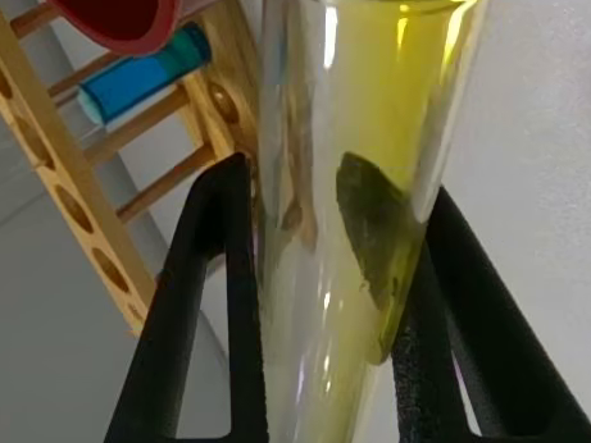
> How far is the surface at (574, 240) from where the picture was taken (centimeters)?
24.6 centimeters or so.
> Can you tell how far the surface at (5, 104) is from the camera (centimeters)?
28.0 centimeters or so.
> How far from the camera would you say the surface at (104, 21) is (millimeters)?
168 millimeters.
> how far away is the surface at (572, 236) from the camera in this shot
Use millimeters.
246 millimeters, roughly.
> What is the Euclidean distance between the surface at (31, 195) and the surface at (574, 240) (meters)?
I'd say 0.369 meters.
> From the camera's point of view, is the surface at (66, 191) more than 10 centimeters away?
yes
